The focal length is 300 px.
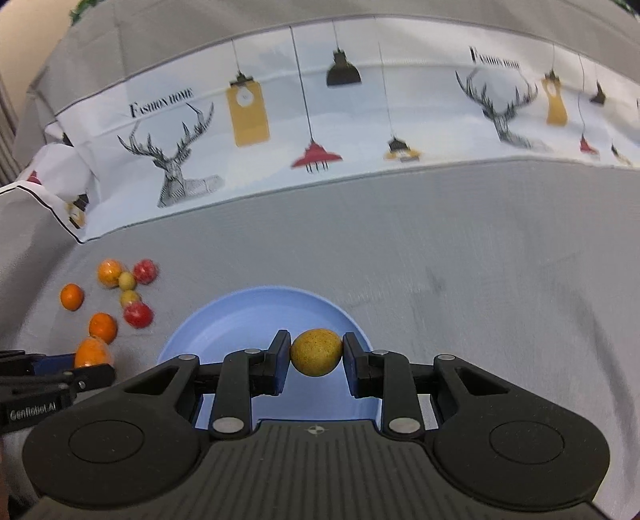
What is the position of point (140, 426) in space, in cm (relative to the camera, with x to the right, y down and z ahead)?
(-3.9, 3.4, 5.0)

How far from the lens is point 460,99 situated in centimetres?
43.0

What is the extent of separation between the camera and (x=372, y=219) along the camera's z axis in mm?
354

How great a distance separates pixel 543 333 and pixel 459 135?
1.237ft

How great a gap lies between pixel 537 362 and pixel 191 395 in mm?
273

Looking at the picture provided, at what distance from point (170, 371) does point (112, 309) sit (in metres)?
0.328

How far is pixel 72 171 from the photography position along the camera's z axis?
40.4cm

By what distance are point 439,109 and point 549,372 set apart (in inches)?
17.70

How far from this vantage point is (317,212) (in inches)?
14.86

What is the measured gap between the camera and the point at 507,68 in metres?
0.379

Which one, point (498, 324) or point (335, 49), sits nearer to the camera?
point (498, 324)

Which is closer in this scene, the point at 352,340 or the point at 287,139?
the point at 352,340

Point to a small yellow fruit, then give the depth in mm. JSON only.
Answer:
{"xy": [316, 352], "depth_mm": 126}

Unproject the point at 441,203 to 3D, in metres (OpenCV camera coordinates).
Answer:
(0.160, -0.084, 0.355)

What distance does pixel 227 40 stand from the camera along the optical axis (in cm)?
37.5

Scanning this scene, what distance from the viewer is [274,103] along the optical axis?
0.445m

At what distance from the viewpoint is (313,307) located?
268mm

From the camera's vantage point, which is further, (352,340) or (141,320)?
(141,320)
